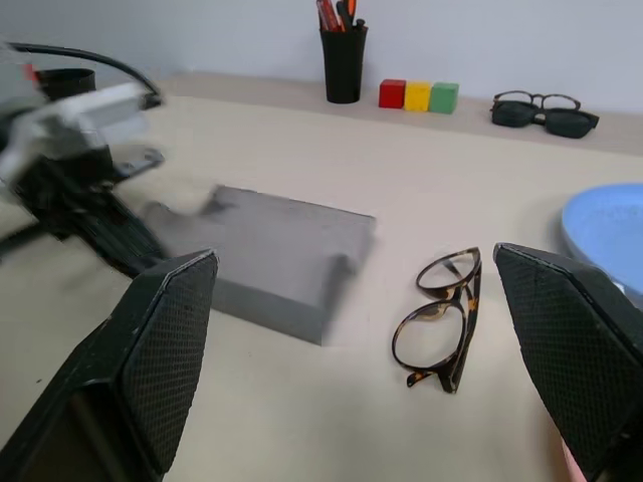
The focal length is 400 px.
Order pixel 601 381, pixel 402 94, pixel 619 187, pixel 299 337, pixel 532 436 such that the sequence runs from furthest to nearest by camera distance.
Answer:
pixel 402 94, pixel 619 187, pixel 299 337, pixel 532 436, pixel 601 381

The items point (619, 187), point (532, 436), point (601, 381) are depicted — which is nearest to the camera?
point (601, 381)

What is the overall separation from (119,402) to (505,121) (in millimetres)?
647

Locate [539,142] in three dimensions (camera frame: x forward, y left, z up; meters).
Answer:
(0.535, -0.302, 0.131)

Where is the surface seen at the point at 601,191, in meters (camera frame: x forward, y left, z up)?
(0.354, -0.257, 0.043)

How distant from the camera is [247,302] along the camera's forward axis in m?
0.257

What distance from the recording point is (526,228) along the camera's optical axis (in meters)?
0.352

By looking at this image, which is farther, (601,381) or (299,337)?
(299,337)

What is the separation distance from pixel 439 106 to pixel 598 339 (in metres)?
0.645

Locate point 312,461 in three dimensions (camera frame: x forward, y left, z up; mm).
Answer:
(188, 2, -107)

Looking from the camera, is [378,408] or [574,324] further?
[378,408]

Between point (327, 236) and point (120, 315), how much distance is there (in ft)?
0.773

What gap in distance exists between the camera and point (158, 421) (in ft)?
0.217

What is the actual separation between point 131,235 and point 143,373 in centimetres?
21.3

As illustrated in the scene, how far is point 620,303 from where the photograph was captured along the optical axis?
66 mm

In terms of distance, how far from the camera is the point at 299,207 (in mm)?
314

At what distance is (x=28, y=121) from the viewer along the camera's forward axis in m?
0.214

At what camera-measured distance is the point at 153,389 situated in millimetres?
65

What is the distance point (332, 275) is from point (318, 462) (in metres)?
0.122

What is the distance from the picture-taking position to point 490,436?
0.197 meters

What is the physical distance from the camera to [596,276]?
0.072m

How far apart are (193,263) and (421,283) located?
0.771 ft

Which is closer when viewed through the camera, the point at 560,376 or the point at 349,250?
the point at 560,376
